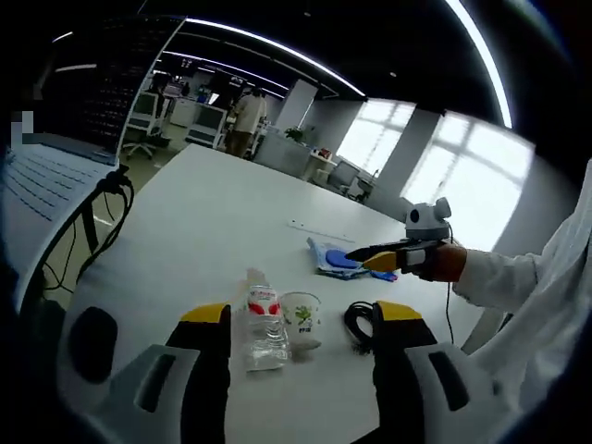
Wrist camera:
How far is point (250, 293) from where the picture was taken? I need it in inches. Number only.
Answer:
10.3
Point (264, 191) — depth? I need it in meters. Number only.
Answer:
0.761
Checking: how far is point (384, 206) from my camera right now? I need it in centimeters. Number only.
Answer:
306.9
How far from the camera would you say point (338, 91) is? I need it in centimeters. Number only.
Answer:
476.3
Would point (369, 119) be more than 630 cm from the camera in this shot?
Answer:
No.
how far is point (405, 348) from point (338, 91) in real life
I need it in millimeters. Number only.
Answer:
6159
